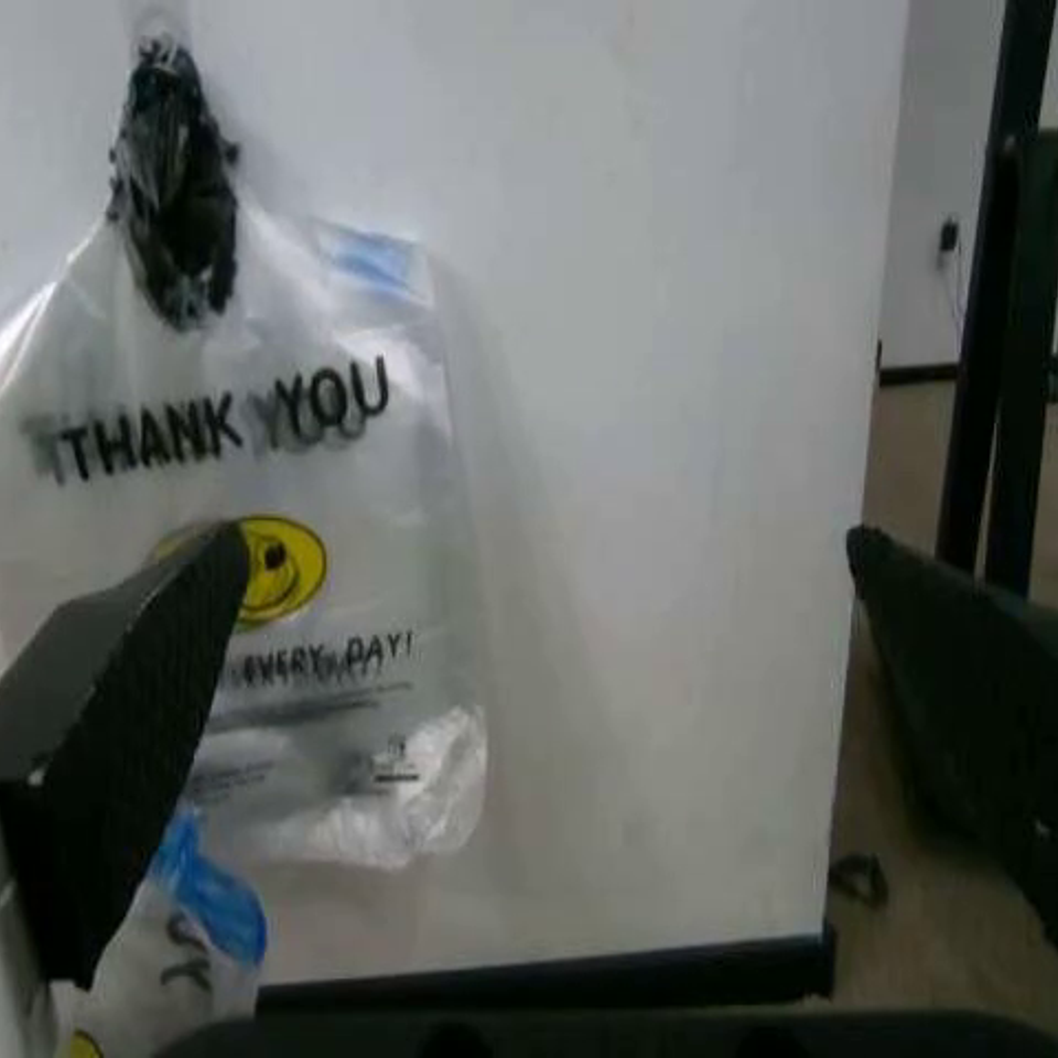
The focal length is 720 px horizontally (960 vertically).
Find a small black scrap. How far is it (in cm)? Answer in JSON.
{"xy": [175, 199], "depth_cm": 46.2}
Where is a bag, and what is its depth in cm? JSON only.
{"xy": [228, 362], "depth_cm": 49.1}
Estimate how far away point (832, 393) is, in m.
0.548
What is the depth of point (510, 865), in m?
0.637
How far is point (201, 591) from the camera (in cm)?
10.7
